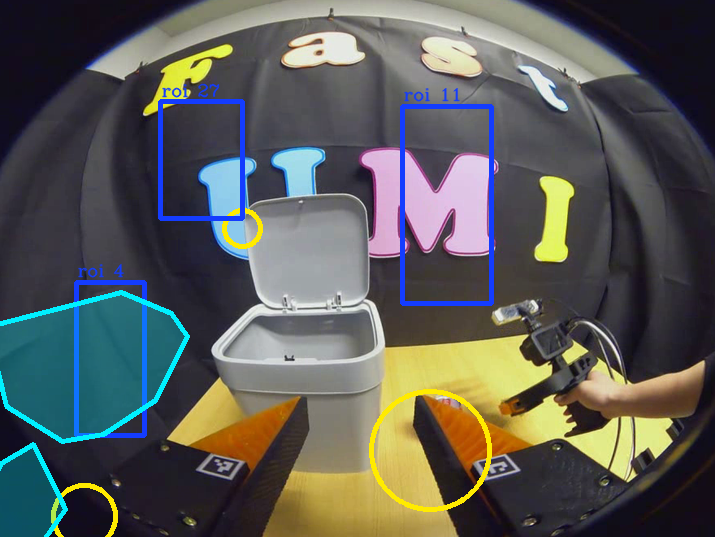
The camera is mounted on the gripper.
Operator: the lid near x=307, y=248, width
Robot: 19.6 cm.
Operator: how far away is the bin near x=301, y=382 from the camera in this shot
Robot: 25.0 cm.
